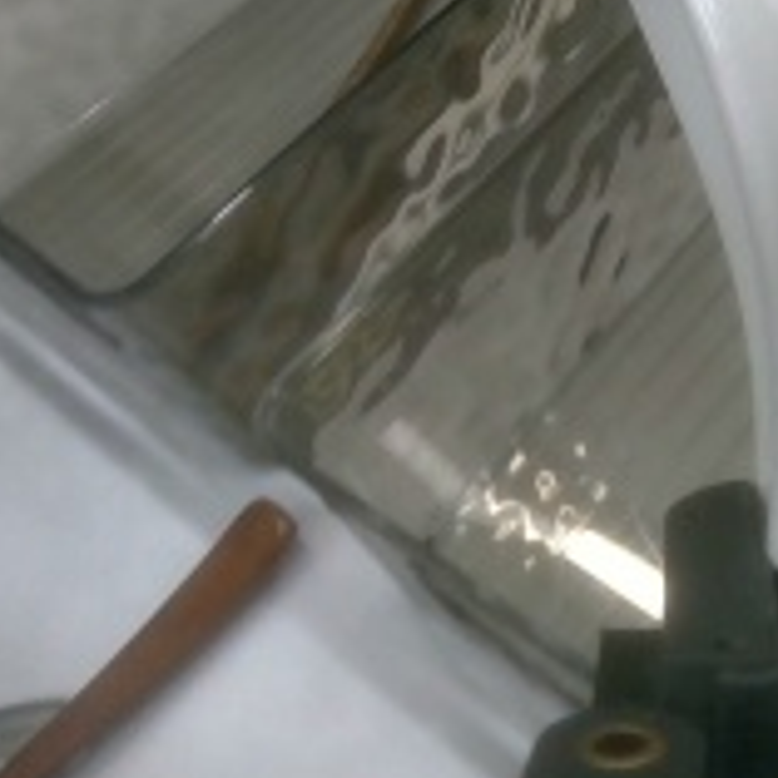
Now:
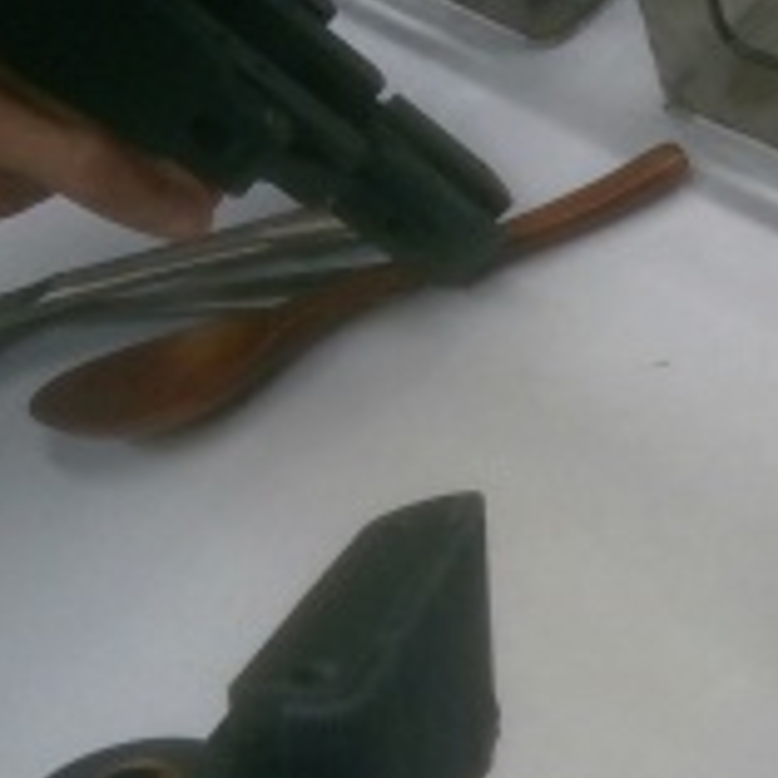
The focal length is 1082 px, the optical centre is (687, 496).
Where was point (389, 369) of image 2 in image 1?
out of view
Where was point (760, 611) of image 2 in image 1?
out of view
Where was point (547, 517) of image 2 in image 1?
out of view
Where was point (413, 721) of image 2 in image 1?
on the gripper
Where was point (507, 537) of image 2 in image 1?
out of view
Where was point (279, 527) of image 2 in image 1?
out of view
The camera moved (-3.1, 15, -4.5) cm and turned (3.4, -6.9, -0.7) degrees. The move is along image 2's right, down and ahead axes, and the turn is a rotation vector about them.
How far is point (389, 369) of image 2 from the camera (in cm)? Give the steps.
In image 1: out of view, so can't triangulate
Depth ≈ 28.3 cm
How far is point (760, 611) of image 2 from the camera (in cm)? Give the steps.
In image 1: out of view, so can't triangulate
Depth ≈ 22.7 cm
